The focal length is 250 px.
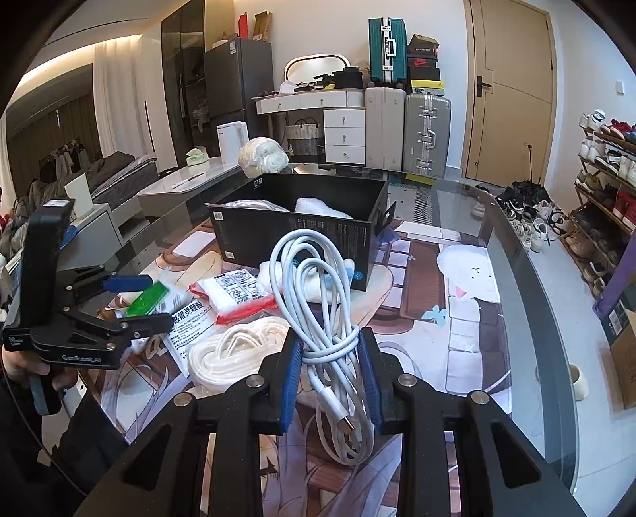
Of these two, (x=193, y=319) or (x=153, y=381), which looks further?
(x=193, y=319)

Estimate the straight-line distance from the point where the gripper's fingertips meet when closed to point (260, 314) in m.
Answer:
0.104

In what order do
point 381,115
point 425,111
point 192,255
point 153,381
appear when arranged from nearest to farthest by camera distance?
point 153,381, point 192,255, point 425,111, point 381,115

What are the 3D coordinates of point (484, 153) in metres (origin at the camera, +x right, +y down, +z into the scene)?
(1.466, -1.153, 1.757)

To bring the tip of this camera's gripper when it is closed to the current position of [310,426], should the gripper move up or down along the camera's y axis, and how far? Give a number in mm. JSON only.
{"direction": "down", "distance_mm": 63}

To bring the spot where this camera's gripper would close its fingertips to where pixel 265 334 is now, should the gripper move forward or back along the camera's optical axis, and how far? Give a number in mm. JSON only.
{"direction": "forward", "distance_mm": 48}

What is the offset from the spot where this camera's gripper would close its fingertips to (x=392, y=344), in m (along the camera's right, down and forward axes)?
(0.049, 0.019, 0.059)

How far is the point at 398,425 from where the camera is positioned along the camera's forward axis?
64mm

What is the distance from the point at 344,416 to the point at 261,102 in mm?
2370

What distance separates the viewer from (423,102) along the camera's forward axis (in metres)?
1.341

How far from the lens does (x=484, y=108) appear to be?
1.480m

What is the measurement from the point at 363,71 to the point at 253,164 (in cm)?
172.9

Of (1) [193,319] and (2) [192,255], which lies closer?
(1) [193,319]

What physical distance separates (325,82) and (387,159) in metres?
0.864

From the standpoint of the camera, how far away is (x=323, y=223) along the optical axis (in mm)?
203

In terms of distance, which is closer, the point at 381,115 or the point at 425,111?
the point at 425,111

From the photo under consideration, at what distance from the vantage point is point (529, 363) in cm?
15.6

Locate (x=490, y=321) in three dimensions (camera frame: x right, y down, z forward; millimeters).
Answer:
(155, 45, 197)

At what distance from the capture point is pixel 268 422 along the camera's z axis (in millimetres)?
62

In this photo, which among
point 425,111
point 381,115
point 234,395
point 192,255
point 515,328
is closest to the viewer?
point 234,395

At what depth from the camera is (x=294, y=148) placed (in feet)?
6.684

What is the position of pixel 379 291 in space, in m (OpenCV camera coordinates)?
(0.049, 0.016, 0.236)

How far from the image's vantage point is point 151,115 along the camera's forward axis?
2013 millimetres

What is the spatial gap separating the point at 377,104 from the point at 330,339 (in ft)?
6.336

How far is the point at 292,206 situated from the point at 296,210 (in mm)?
48

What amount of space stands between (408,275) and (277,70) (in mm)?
2725

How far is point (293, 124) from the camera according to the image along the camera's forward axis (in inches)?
85.11
